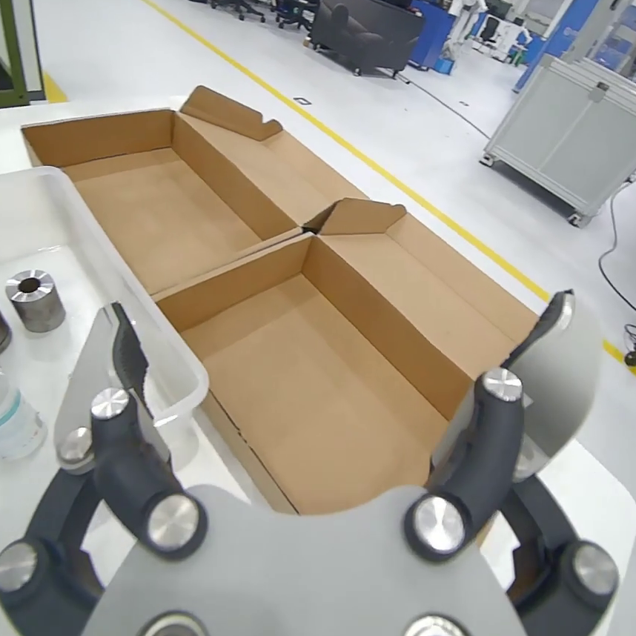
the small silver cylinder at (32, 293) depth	317 millimeters
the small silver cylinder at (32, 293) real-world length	62 millimeters
